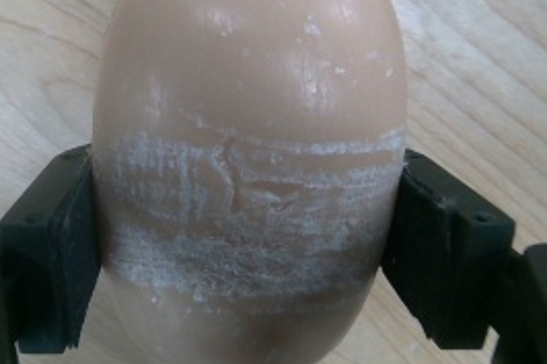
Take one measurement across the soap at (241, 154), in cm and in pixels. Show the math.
Physical span: about 5.5 cm
Endpoints: (91, 148), (401, 161)
Apparent span = sqrt((401 - 91)^2 + (161 - 148)^2) = 310 px
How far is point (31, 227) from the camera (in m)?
0.065
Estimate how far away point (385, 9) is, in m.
0.073
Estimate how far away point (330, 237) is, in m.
0.074
